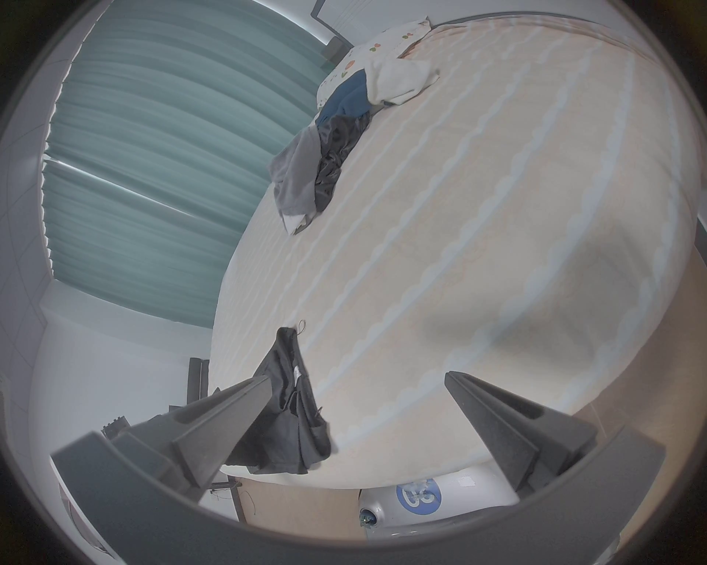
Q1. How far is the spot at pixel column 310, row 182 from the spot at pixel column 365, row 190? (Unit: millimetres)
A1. Approximately 143 mm.

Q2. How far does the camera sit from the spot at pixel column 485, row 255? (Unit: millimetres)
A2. Approximately 143 mm.

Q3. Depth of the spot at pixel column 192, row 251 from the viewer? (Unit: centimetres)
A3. Approximately 152.5 cm.

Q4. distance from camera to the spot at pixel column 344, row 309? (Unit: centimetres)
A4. Approximately 25.5 cm.

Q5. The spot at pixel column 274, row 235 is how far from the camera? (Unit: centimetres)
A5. Approximately 60.8 cm.

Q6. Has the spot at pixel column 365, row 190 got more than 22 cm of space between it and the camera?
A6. Yes.

